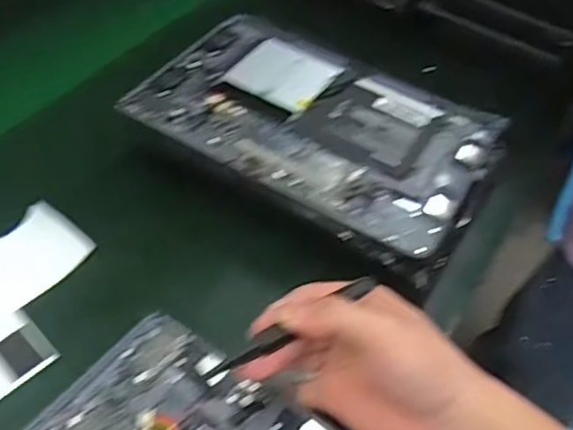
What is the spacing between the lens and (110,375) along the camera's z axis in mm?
356

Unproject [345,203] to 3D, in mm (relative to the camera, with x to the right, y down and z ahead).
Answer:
(41, -8, 427)

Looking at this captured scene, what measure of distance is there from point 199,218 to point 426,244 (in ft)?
0.555

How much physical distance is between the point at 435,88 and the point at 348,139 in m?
0.289

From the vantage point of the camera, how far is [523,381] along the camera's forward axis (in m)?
0.807

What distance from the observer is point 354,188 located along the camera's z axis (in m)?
0.437

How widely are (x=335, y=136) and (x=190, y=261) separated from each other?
143mm

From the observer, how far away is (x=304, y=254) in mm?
443

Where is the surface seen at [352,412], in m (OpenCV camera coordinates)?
(0.037, 0.111, 0.347)

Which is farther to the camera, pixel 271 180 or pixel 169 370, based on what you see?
pixel 271 180

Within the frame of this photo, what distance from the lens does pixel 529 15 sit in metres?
0.609

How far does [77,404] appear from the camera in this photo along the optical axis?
1.121 feet

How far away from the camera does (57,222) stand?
44.5 centimetres

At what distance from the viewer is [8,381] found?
0.383 metres

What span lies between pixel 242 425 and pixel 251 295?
11.2 cm

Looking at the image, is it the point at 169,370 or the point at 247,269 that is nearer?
the point at 169,370

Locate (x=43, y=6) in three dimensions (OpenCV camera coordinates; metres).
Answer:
(-0.263, -0.225, 0.669)

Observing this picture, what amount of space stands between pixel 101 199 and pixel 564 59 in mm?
464

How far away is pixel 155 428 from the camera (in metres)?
0.339

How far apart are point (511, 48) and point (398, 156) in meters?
0.263

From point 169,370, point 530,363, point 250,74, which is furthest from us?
point 530,363

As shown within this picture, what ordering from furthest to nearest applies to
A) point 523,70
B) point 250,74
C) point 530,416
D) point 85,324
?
1. point 523,70
2. point 250,74
3. point 85,324
4. point 530,416
